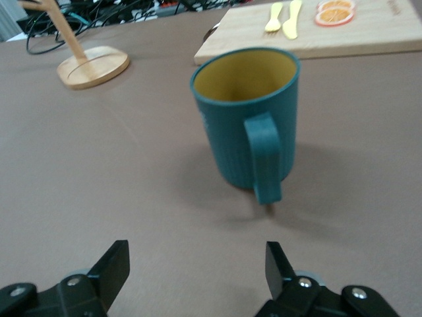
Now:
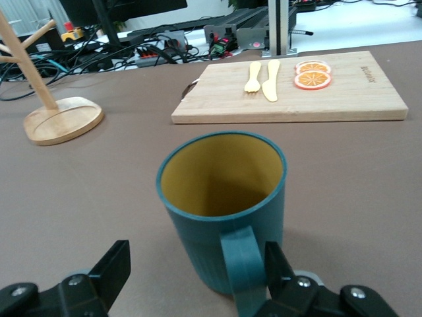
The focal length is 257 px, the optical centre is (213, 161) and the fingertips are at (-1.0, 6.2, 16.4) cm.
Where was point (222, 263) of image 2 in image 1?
[246, 146]
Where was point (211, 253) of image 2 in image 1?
[235, 141]
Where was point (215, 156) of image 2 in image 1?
[238, 69]
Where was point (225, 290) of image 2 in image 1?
[246, 183]
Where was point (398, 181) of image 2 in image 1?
[409, 103]
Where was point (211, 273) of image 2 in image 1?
[235, 166]
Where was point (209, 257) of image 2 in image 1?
[233, 147]
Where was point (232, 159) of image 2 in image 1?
[252, 73]
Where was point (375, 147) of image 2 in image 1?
[391, 76]
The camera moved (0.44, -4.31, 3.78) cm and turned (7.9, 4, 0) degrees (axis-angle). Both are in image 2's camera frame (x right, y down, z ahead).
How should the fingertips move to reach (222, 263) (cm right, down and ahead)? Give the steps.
Match in image 1: (246, 146)
Lens distortion: small
With the camera's turn undone = (246, 146) rotated by (-7.9, -4, 0) degrees = (228, 181)
Parallax in y = 181 − 263 = -82 px
Pixels from centre = 181 − 161 = 20 px
Depth = (focal length × move down − pixels from centre × move ahead) ÷ parallax = (257 × (-4.31) − 20 × 3.78) ÷ (-82) = (-1107.67 − 75.6) ÷ (-82) = -1183.27 ÷ (-82) = 14.4 cm
Right of the camera = (x − centre x) × depth ÷ focal length = (222 − 213) × 14.4 ÷ 257 = 0.5 cm
Down from the camera = (y − centre y) × depth ÷ focal length = (263 − 161) × 14.4 ÷ 257 = 5.7 cm
Offset = (right, down, depth) − fingertips = (0.5, 5.7, 14.4) − (-1.0, 6.2, 16.4) = (1.5, -0.5, -2.0) cm
Would the fingertips close on that exact spot? yes
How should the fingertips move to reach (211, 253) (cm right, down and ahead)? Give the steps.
Match in image 1: (235, 141)
Lens distortion: small
With the camera's turn undone = (235, 141) rotated by (-7.9, -4, 0) degrees = (217, 177)
Parallax in y = 177 − 253 = -76 px
Pixels from centre = 177 − 161 = 16 px
Depth = (focal length × move down − pixels from centre × move ahead) ÷ parallax = (257 × (-4.31) − 16 × 3.78) ÷ (-76) = (-1107.67 − 60.48) ÷ (-76) = -1168.15 ÷ (-76) = 15.4 cm
Right of the camera = (x − centre x) × depth ÷ focal length = (211 − 213) × 15.4 ÷ 257 = -0.1 cm
Down from the camera = (y − centre y) × depth ÷ focal length = (253 − 161) × 15.4 ÷ 257 = 5.5 cm
Offset = (right, down, depth) − fingertips = (-0.1, 5.5, 15.4) − (-1.0, 6.2, 16.4) = (0.9, -0.7, -1.0) cm
Would the fingertips close on that exact spot? yes
